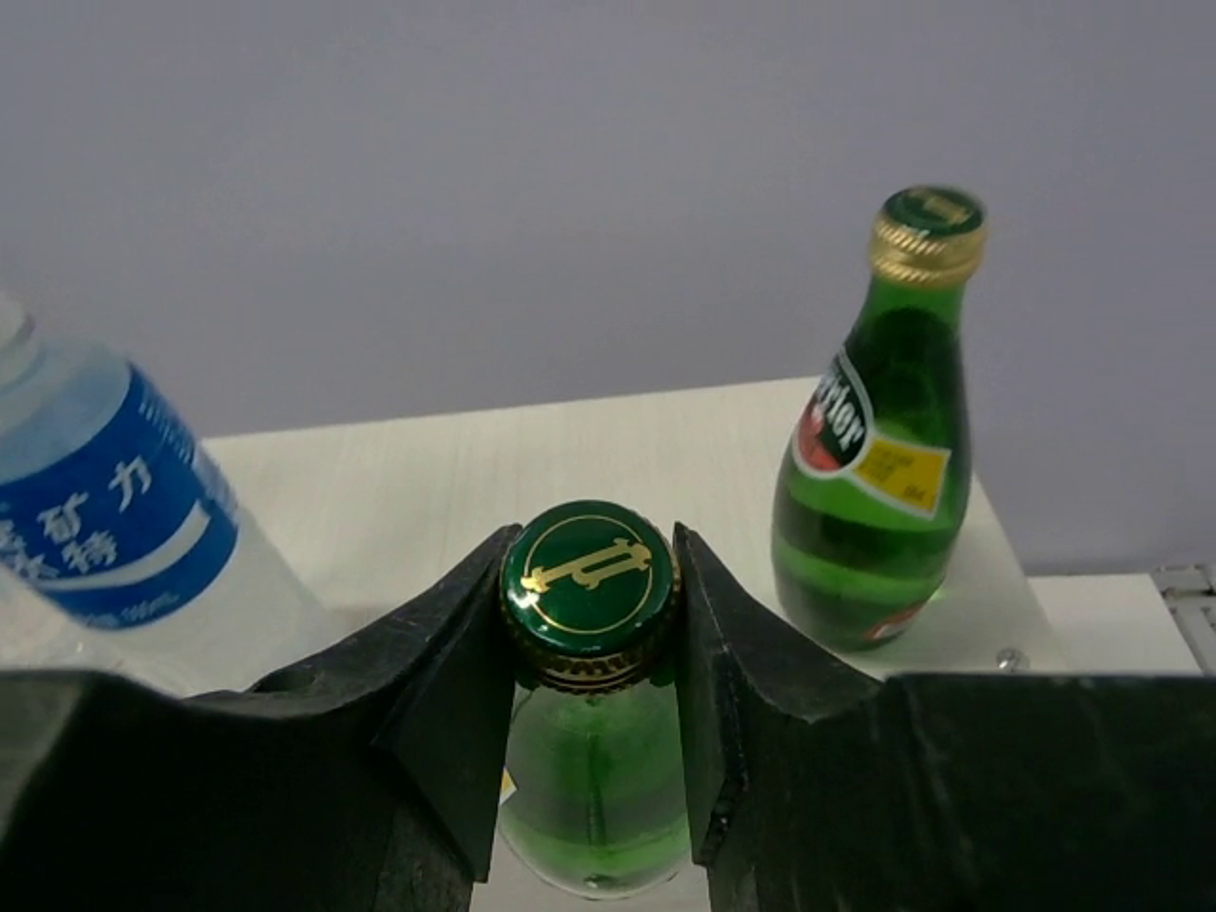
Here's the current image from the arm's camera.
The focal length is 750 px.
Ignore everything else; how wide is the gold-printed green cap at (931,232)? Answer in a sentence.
A gripper closing on the gold-printed green cap at (931,232) needs an opening of about 2.7 cm.
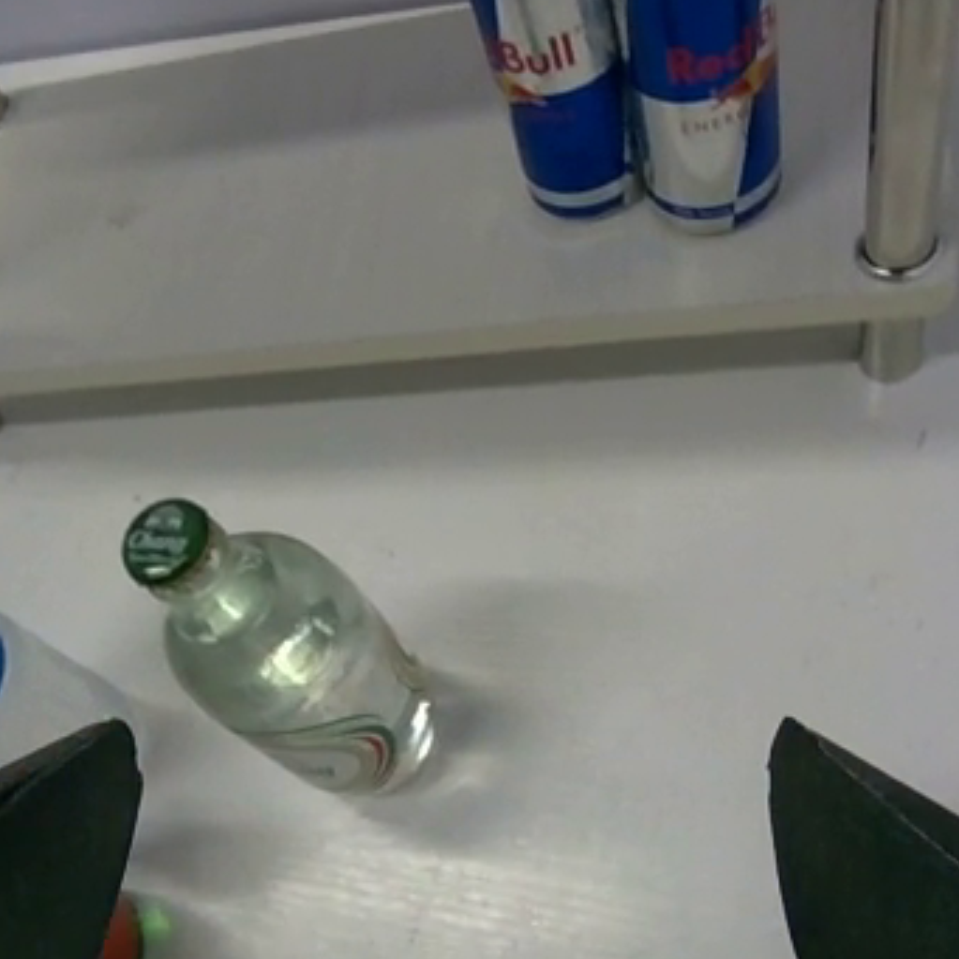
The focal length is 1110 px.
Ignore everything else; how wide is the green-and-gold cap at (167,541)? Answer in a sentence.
A gripper closing on the green-and-gold cap at (167,541) needs an opening of about 2.7 cm.
